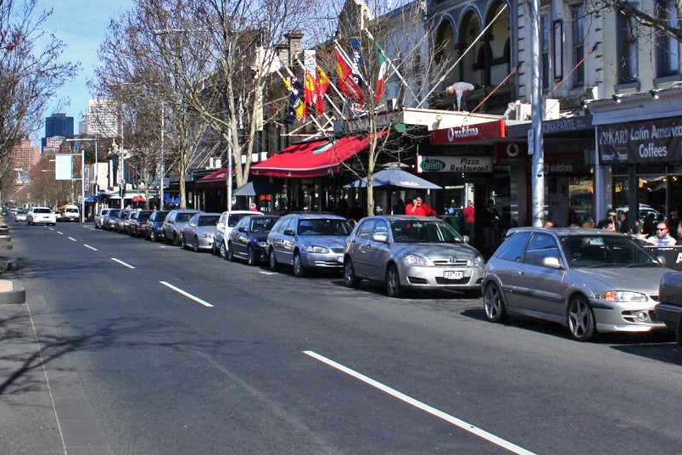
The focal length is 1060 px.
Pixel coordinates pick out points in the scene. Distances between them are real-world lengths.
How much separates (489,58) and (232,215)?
1037 cm

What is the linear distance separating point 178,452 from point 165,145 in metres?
54.8

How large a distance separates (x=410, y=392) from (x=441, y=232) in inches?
444

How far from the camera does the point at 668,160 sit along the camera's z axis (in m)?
20.2

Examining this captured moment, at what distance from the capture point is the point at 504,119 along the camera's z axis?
81.2 feet

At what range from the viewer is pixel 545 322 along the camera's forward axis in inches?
588

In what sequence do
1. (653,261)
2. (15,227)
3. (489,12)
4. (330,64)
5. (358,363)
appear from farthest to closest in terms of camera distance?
(15,227) → (330,64) → (489,12) → (653,261) → (358,363)

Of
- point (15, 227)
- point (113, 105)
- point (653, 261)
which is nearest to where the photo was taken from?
point (653, 261)

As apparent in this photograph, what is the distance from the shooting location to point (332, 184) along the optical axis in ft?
132

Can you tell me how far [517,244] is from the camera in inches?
609

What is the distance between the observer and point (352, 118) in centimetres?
3081

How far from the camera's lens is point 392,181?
27.3 meters

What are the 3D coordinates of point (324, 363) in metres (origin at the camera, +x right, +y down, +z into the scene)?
(-0.17, 1.45, 11.47)

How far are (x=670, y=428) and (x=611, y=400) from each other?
1.18m

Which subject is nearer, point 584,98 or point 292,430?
point 292,430

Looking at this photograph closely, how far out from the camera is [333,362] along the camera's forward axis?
38.0ft

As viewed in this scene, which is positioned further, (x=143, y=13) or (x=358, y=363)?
(x=143, y=13)

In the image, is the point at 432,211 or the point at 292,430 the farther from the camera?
the point at 432,211

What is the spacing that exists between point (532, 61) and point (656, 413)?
60.6ft

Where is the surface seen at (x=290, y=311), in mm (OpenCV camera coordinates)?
(-788, 1323, 16928)

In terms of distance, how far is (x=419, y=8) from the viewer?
3176cm

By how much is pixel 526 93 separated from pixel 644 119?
6162 millimetres

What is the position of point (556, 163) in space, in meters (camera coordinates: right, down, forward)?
(5.48, -1.62, 26.52)
